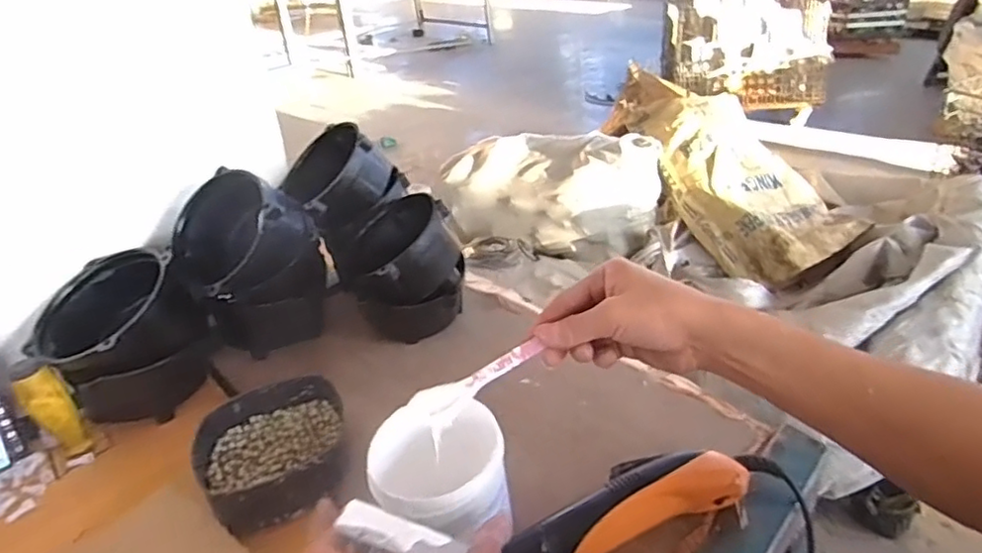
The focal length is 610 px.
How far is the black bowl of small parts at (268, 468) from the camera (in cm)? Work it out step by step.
Opposite edges: (193, 473), (343, 410)
Physical size ~ 14.3 cm
Size in the image = sqrt((343 - 193)**2 + (473 - 410)**2) = 163 px
Distance = focal length * physical size / size in the image = 610 * 14.3 / 163 = 53.5 cm
